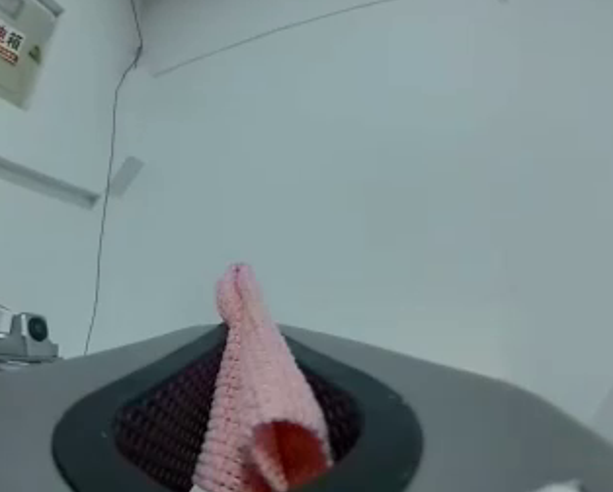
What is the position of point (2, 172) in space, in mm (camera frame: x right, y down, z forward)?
(-953, -185, 612)

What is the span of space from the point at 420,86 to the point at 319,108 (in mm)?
369

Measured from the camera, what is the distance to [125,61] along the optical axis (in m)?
1.102

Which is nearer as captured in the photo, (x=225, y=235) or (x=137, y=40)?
(x=225, y=235)

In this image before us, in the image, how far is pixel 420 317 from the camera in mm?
862

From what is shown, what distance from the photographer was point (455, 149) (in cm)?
89.0

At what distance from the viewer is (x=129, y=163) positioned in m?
1.027

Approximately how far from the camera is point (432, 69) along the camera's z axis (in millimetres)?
927

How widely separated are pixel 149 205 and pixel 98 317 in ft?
1.711

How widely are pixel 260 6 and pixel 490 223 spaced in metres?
1.309

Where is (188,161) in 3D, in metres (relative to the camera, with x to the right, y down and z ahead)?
(-0.462, -0.327, 1.060)

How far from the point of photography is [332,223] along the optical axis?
937 mm

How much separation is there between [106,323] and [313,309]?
831mm

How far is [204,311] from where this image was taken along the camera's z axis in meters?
0.976

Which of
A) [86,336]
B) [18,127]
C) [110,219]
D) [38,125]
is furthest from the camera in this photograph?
[110,219]

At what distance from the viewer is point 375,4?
987 mm

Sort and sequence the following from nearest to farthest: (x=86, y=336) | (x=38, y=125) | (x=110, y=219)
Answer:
(x=38, y=125) < (x=86, y=336) < (x=110, y=219)

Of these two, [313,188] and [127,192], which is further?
[127,192]

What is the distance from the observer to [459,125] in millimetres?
894

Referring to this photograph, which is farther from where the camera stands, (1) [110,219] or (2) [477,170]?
(1) [110,219]

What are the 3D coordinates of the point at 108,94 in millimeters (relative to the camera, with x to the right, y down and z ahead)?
(-880, -659, 1009)

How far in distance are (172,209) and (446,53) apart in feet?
3.923

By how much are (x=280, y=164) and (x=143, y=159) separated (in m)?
0.622
